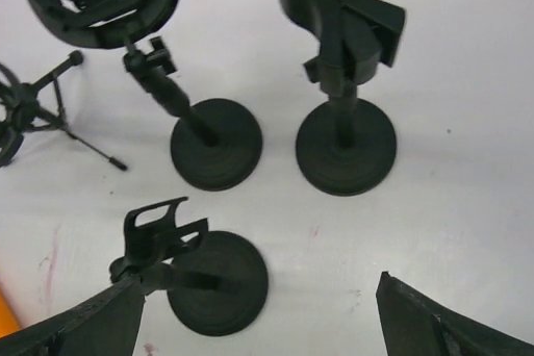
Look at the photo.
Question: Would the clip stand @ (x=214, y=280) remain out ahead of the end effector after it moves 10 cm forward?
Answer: yep

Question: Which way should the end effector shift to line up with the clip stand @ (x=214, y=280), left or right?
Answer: left

